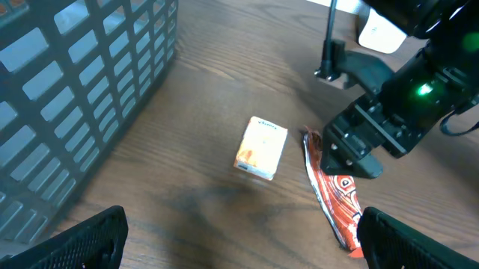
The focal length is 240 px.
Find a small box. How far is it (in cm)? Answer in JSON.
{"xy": [258, 155], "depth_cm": 30.4}
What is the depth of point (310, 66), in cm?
45.0
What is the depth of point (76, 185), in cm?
23.7
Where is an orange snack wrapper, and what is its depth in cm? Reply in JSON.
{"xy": [334, 187], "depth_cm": 30.8}
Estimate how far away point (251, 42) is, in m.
0.456
